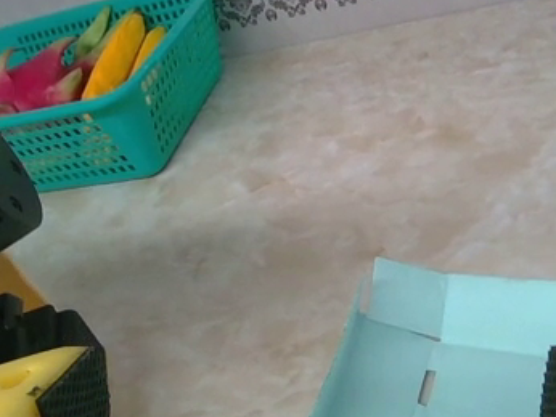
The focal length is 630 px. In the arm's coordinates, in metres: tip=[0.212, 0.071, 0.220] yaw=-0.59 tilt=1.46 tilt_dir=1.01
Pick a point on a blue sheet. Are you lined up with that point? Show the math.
Blue sheet: at (531, 350)
Spot straight below the gripper: below the image
Gap right in the image: about 0.046 m
Gap up in the image: about 0.152 m
Image right, in the arm's axes = (cos(yaw), sin(yaw)) = (cos(-0.59), sin(-0.59)) = (0.831, -0.556)
Image up, in the arm's axes = (-sin(yaw), cos(yaw)) = (0.556, 0.831)
Move = gap right * image right + gap up * image up = 0.046 * (0.831, -0.556) + 0.152 * (0.556, 0.831) = (0.123, 0.101) m
New position = tip + move = (0.212, 0.071) + (0.123, 0.101) = (0.335, 0.172) m
Distance to move = sqrt(0.123^2 + 0.101^2) = 0.159 m
Lined up (within 0.02 m)? 0.159 >= 0.02, so no
